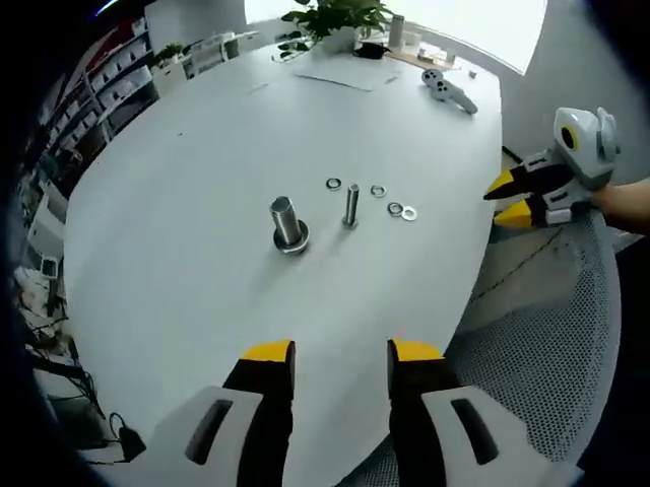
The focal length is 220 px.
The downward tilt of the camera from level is 64°.
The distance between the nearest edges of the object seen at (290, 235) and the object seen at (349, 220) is 4 cm.
